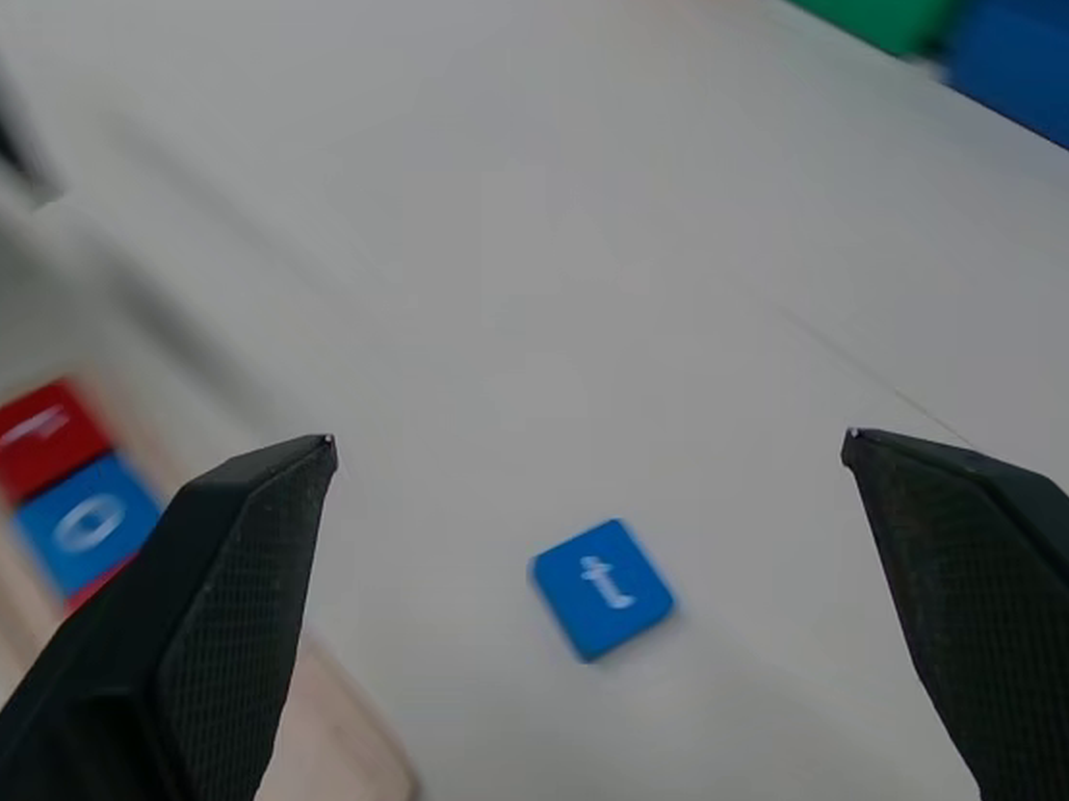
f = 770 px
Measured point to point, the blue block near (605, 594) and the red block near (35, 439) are 0.158 m apart.
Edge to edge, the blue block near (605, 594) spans 0.030 m.
